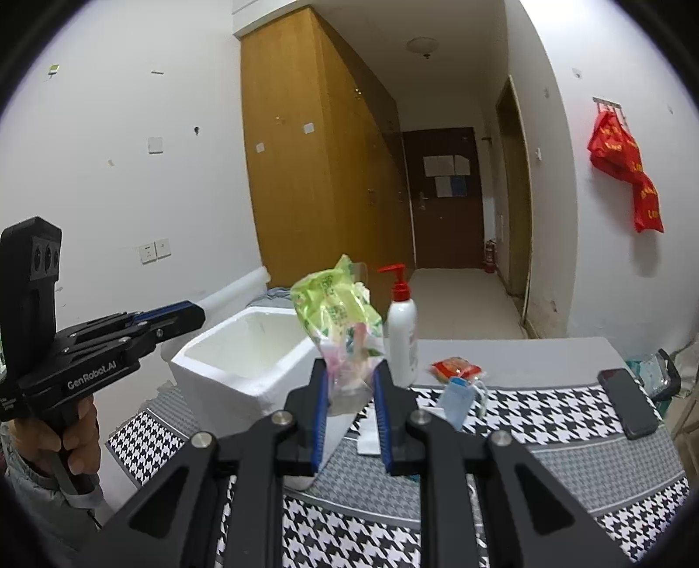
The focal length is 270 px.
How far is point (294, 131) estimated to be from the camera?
130.2 cm

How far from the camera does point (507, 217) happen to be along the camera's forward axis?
2.357 meters

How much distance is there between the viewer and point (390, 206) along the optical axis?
2567mm

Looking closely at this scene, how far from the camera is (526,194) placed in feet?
6.669

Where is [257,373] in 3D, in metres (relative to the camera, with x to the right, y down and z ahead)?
(-0.146, 0.121, 0.396)

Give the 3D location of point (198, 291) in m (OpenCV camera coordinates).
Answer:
(-0.786, -0.031, 1.236)

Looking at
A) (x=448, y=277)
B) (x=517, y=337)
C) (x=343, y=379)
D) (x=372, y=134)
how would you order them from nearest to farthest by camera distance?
(x=343, y=379)
(x=517, y=337)
(x=372, y=134)
(x=448, y=277)

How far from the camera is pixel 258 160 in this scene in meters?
1.447

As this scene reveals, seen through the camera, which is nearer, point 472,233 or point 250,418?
point 250,418

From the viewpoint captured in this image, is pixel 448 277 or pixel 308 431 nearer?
pixel 308 431

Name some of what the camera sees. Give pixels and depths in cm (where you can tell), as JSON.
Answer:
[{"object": "red packet", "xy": [457, 367], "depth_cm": 40.1}, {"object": "green plastic packet", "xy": [332, 306], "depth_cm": 13.0}, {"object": "foam strip", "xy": [236, 286]}, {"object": "blue packet", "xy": [459, 398], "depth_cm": 27.8}, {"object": "box", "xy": [210, 350], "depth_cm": 31.9}, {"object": "white pump bottle", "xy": [402, 337], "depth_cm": 38.0}]

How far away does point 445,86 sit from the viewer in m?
2.477

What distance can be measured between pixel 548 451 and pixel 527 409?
8.6 centimetres

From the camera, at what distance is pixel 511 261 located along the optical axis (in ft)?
7.775

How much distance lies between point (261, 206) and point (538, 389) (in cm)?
166.3

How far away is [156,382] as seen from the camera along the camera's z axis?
968 millimetres

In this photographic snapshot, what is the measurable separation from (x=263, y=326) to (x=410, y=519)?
329 millimetres

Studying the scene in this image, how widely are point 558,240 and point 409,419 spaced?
159.2cm
